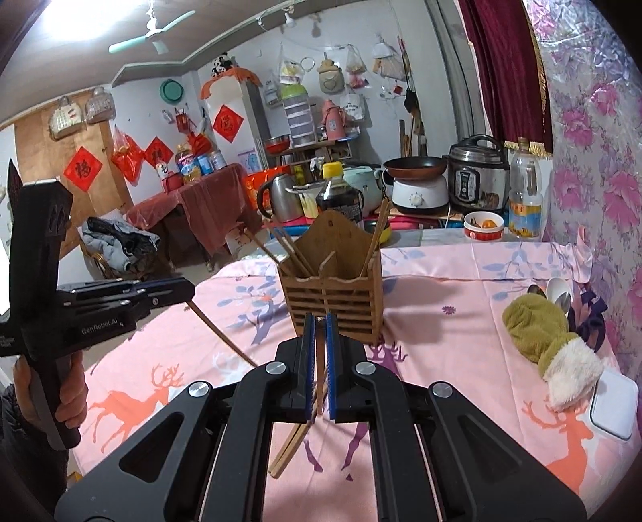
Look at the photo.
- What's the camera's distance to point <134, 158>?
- 185.2 cm
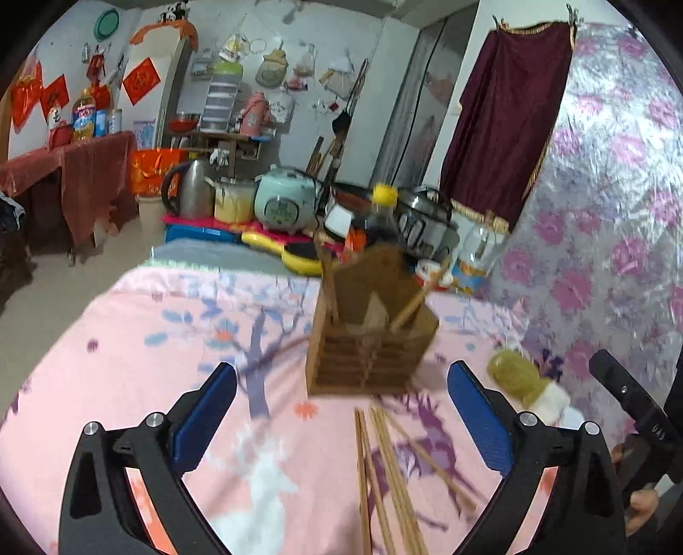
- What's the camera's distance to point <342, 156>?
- 202.3 cm
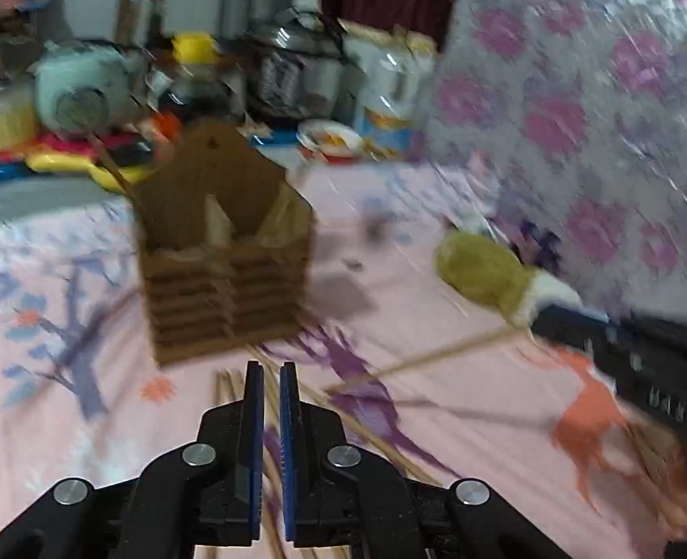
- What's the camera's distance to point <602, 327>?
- 18.7 cm
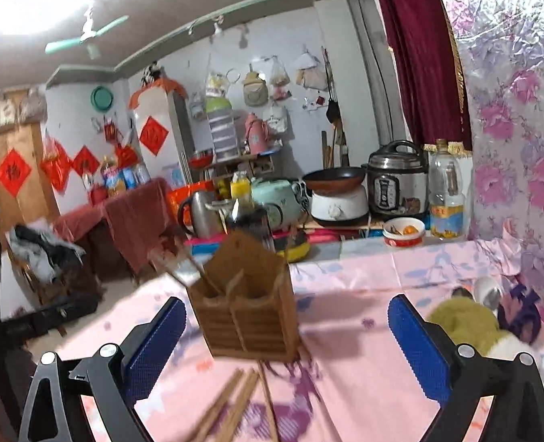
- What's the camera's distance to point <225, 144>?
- 216.8 cm
